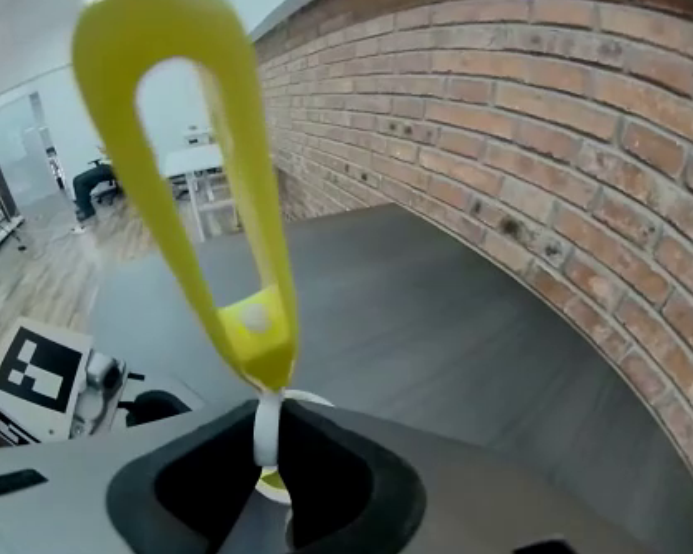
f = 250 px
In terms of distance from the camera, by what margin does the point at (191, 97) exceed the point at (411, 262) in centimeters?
189.9cm
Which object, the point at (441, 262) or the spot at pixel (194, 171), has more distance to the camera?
the spot at pixel (194, 171)
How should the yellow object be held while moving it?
Keep a firm grip on its narrow end and move slowly so the wide looped end doesn't swing into anything.
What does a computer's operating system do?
It manages the hardware and lets other programs run.
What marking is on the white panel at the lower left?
It has a black square with a blocky white pattern, like a fiducial marker.
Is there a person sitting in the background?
Yes, someone is sitting on a chair at the far left.
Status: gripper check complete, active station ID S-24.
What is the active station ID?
The active station ID is S-24.
